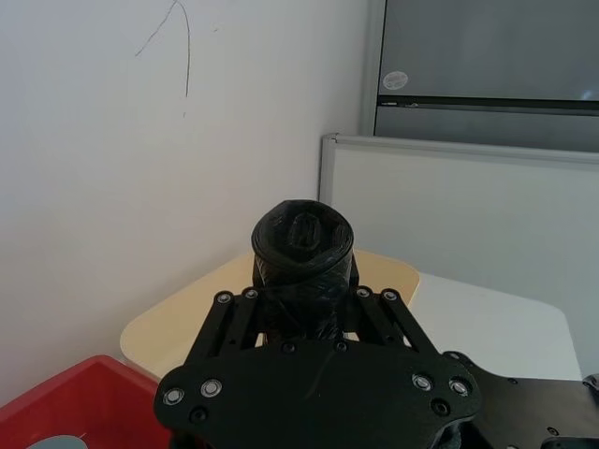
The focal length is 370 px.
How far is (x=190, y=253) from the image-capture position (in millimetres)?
529

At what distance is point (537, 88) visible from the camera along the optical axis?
2.593 feet

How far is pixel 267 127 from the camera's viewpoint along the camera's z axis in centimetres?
62.9

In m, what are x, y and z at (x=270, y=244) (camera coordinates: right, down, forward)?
(-0.012, 0.006, 0.146)

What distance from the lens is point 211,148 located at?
1.723 feet

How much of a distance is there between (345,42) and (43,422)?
2.736 feet

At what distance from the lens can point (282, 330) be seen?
151 mm

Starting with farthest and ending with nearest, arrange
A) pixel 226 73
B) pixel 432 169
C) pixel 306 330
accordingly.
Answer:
pixel 432 169 > pixel 226 73 > pixel 306 330

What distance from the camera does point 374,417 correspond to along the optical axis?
0.301 feet

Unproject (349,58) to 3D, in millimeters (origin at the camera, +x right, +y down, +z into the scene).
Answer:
(115, -395, 851)

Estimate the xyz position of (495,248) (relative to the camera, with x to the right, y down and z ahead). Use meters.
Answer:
(0.371, 0.037, 0.696)

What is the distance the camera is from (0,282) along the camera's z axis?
0.326 metres

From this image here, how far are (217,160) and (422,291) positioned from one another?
0.385 m

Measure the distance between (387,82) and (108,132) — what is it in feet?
2.437

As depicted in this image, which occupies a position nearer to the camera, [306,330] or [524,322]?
[306,330]

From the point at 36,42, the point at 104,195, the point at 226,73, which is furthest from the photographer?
the point at 226,73

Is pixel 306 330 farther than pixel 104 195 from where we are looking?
No

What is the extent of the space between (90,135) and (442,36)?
0.806m

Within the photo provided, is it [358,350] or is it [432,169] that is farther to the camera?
[432,169]

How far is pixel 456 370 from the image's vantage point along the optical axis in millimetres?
106

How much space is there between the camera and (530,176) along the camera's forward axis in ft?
2.097

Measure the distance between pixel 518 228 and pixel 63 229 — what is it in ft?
2.307

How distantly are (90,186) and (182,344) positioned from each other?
0.212m
